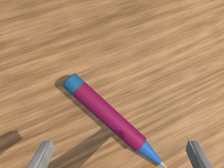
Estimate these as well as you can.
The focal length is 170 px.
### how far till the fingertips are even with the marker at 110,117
Approx. 1.8 in.

